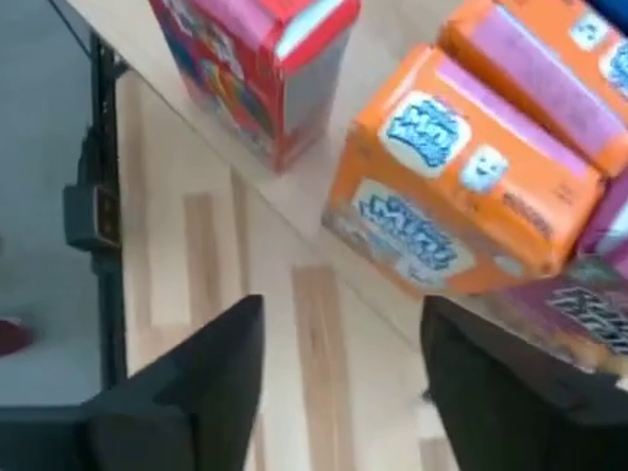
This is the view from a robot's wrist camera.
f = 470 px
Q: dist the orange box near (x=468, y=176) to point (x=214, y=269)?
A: 29.5 cm.
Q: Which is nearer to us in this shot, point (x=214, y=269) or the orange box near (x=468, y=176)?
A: The orange box near (x=468, y=176).
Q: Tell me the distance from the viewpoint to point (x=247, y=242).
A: 40.1 cm.
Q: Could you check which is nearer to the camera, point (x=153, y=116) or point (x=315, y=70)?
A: Point (x=315, y=70).
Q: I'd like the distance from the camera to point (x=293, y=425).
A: 37.6 cm.
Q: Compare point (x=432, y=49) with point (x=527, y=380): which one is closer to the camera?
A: Point (x=527, y=380).
